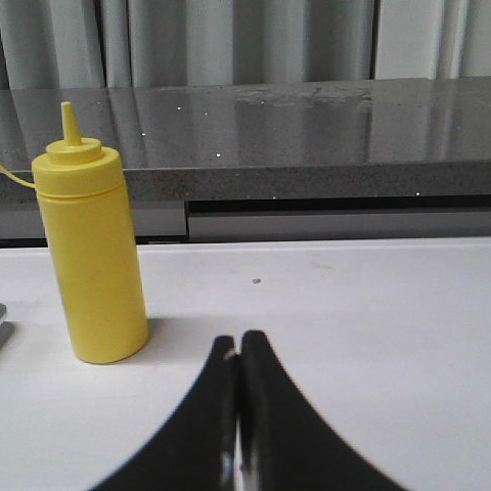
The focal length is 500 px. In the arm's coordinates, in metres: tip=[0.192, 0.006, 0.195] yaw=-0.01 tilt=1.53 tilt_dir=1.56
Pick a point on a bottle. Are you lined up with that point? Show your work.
Bottle: at (80, 186)
Spot straight below the gripper: below the image
Gap right in the image ~ -0.111 m
Gap up in the image ~ 0.228 m
Image right, in the arm's axes = (cos(yaw), sin(yaw)) = (cos(-0.01), sin(-0.01)) = (1.000, -0.010)
Image up, in the arm's axes = (-sin(yaw), cos(yaw)) = (0.010, 1.000)
Move = gap right * image right + gap up * image up = -0.111 * (1.000, -0.010) + 0.228 * (0.010, 1.000) = (-0.109, 0.229) m
Target = tip + move = (0.192, 0.006) + (-0.109, 0.229) = (0.083, 0.235) m
Distance to move = sqrt((-0.109)**2 + 0.229**2) = 0.254 m
Lined up (within 0.02 m)? 0.254 >= 0.02, so no
